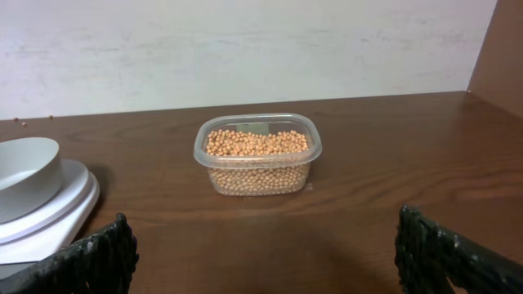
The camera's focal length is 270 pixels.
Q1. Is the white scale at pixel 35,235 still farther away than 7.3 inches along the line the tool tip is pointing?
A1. no

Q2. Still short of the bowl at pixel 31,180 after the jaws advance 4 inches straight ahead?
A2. yes

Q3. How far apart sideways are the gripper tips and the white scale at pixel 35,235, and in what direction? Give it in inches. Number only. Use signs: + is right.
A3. -9.4

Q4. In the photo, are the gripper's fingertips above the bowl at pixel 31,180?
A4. no

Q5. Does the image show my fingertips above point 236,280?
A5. yes

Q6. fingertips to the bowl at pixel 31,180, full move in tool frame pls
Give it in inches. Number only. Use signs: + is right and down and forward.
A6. [-9.2, 2.8, 6.1]

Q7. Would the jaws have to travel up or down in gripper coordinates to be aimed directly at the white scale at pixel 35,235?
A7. down

